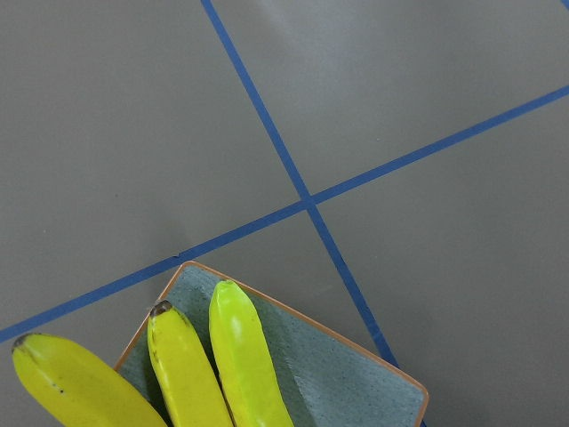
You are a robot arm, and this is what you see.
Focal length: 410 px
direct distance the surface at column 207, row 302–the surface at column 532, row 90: 41.9 cm
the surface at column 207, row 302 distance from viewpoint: 32.2 cm
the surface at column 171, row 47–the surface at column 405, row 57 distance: 26.0 cm
